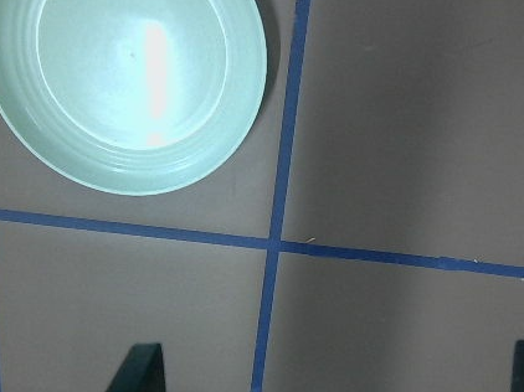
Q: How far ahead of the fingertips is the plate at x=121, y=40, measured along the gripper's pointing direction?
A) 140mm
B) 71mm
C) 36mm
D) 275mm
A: D
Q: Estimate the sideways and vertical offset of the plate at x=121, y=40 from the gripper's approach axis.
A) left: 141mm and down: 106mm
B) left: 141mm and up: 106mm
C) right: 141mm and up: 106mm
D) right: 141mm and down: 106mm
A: B
